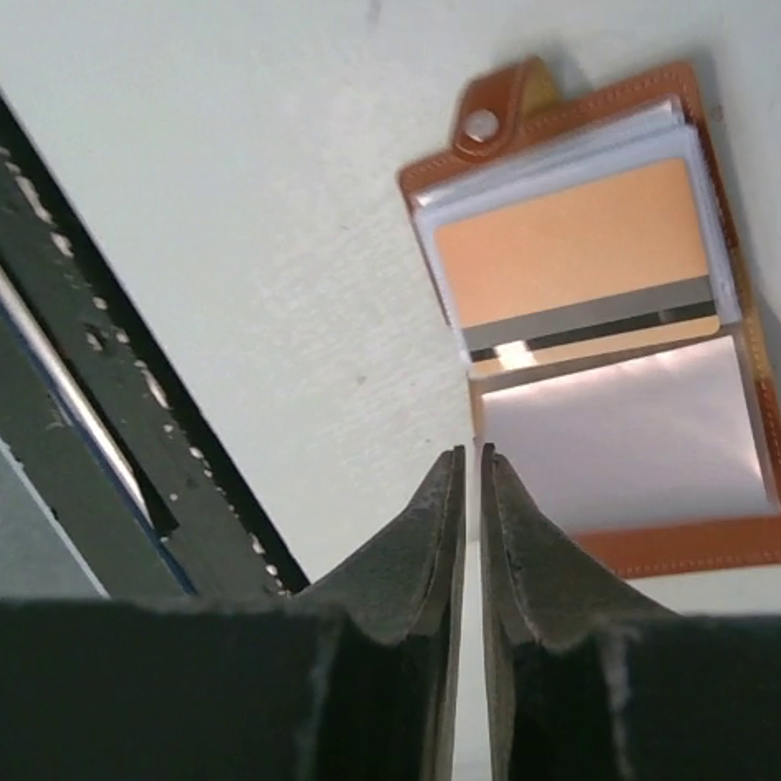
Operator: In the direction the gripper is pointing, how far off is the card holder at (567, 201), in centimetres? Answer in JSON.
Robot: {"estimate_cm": 10.5}
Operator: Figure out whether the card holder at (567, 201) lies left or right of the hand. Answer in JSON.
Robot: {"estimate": "right"}
